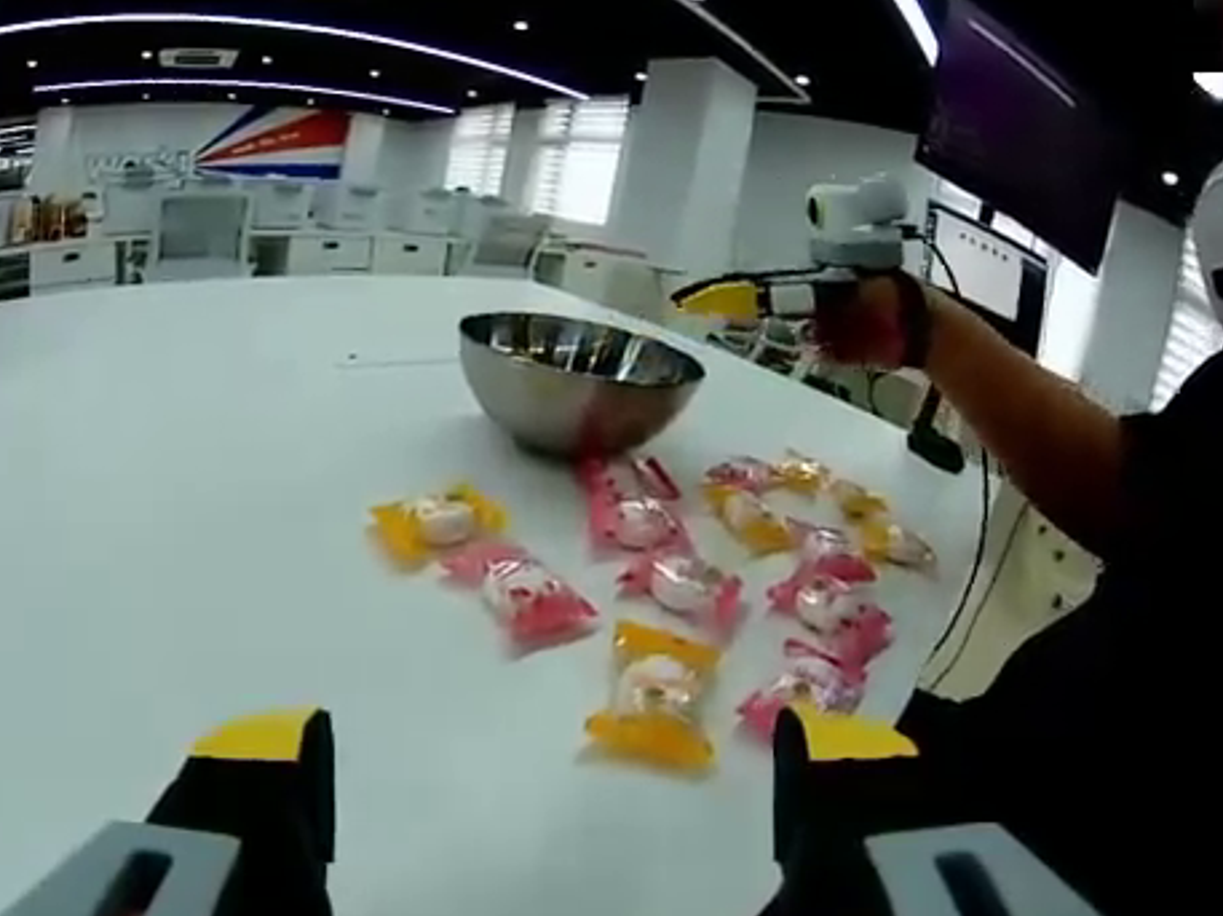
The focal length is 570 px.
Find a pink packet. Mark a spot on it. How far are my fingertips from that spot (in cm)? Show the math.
Where the fingertips would meet: pixel (545, 663), depth ≈ 12.4 cm
Pink packet: pixel (533, 603), depth ≈ 25.7 cm
Forward = object depth − fingertip depth = 25.7 − 12.4 = 13.3 cm
Right of the fingertips ≈ -0.8 cm
Down from the fingertips ≈ 2.3 cm
Total distance = √(forward² + right² + down²) = √(13.3² + (-0.8)² + 2.3²) = 13.5 cm
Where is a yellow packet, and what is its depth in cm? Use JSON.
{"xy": [665, 670], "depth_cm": 22.3}
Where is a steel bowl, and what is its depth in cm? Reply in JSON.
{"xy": [571, 384], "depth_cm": 36.3}
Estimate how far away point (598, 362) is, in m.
0.511
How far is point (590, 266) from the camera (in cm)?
324.1
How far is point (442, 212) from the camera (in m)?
2.610
